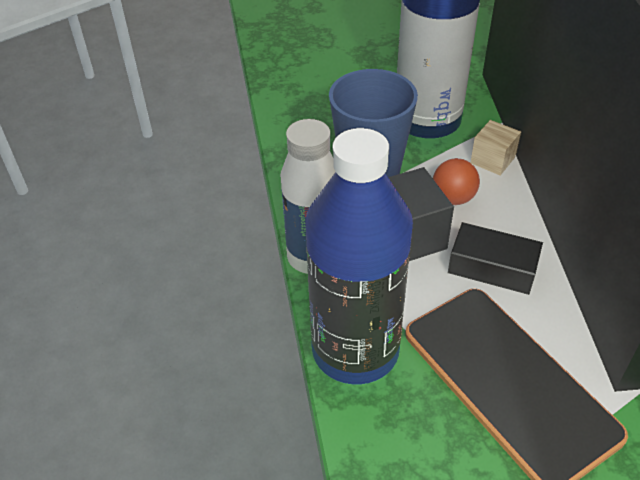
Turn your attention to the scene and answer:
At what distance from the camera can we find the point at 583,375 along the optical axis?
511mm

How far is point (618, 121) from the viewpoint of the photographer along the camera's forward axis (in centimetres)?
46.4

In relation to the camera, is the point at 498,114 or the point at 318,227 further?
the point at 498,114

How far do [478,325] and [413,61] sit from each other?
24.6 cm

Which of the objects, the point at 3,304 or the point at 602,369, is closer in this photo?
the point at 602,369

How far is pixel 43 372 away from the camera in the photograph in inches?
61.83

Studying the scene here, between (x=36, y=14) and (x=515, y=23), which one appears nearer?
(x=515, y=23)

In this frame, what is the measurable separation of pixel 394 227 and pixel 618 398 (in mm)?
215

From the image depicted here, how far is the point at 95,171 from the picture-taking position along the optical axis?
79.22 inches

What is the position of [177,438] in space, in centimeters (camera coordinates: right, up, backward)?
(-28.5, -39.7, -145.8)

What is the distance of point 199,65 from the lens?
7.721 feet

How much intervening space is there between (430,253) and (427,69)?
16.7 centimetres

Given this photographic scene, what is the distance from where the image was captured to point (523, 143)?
648 mm

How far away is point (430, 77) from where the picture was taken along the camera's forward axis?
2.108 feet

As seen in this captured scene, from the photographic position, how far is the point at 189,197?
6.343 ft

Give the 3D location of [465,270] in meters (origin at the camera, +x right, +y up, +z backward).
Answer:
(0.113, -0.024, -0.566)

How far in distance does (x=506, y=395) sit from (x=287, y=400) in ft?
3.485
